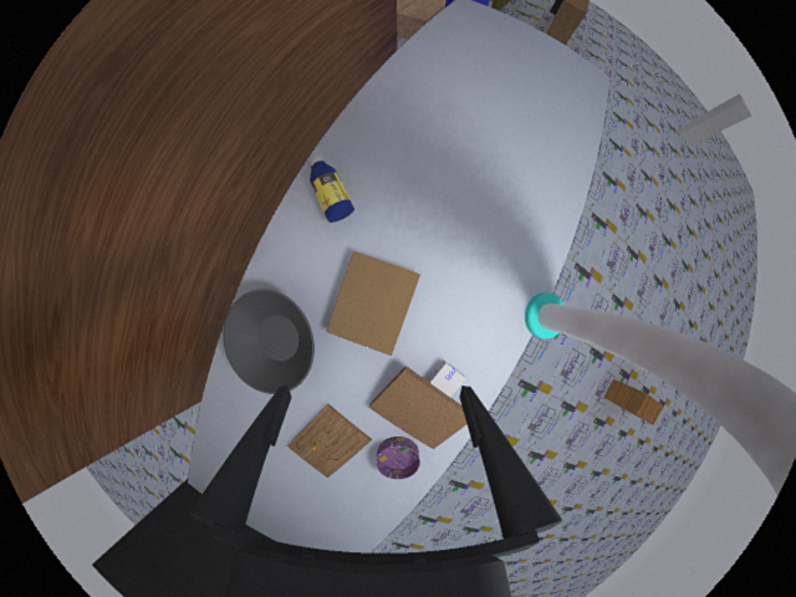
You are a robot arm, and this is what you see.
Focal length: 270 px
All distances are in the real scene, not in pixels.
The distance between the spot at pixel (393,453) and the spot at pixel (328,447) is 133 mm.
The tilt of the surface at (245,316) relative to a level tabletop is 49°.
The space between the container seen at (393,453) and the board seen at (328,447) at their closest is 21 mm.
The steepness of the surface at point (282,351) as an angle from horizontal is 0°.
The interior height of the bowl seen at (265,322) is 55 mm.
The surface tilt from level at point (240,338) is 49°.
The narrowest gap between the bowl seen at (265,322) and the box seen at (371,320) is 29 mm.
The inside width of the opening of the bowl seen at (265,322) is 182 mm.
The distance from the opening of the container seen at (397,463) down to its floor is 35 mm.
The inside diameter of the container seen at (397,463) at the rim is 84 mm.
